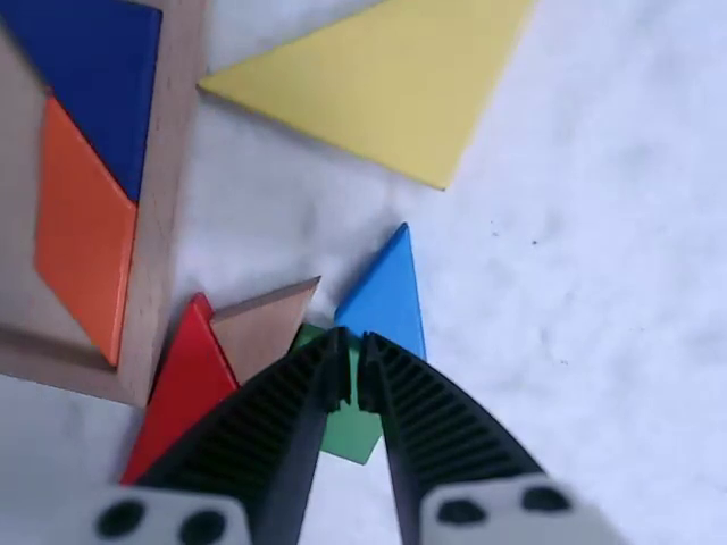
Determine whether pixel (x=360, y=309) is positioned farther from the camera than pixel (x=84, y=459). no
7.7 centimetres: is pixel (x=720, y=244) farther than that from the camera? yes
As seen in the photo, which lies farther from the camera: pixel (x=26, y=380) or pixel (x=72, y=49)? pixel (x=26, y=380)
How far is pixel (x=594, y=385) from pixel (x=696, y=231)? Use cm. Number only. 5.4
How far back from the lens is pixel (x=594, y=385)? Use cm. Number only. 16.1
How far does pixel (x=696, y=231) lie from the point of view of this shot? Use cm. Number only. 14.7
